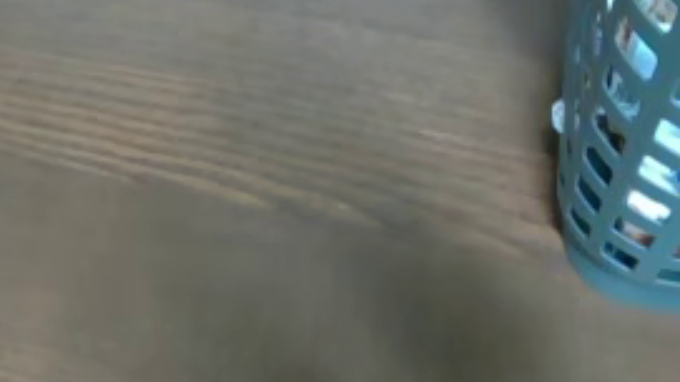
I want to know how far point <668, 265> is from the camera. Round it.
0.36m
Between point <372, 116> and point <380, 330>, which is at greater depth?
Point <372, 116>
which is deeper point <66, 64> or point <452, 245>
Point <66, 64>
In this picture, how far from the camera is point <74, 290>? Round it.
0.41m
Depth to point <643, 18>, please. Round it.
0.27m
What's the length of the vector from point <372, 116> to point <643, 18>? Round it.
0.22m
